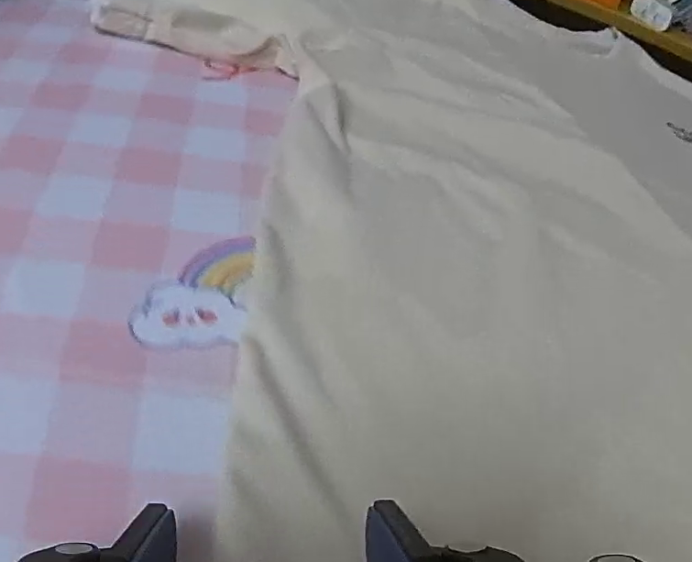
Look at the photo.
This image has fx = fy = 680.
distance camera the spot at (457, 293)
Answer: That's 26.1 cm.
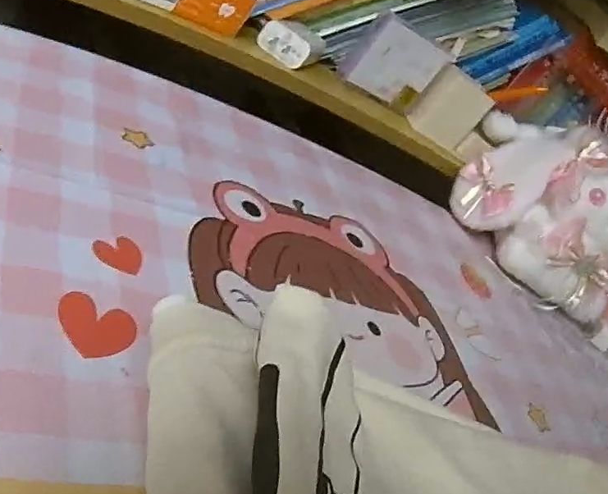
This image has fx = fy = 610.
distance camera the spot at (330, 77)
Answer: That's 54.7 cm.
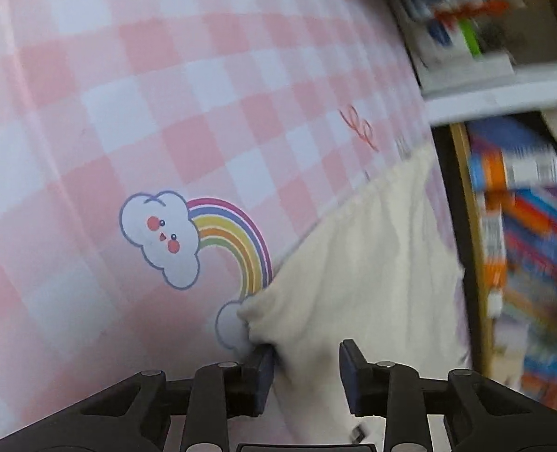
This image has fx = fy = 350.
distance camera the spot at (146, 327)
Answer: That's 10.8 cm.
